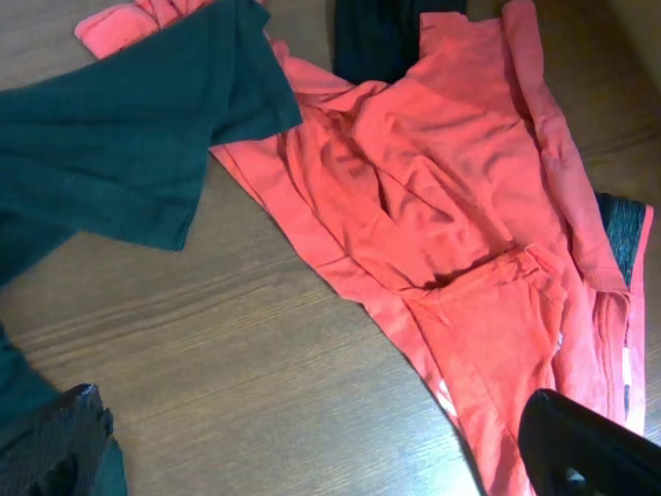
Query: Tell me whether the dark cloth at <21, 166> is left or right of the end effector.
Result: left
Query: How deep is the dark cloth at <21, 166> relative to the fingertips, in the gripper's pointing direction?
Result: 31.4 centimetres
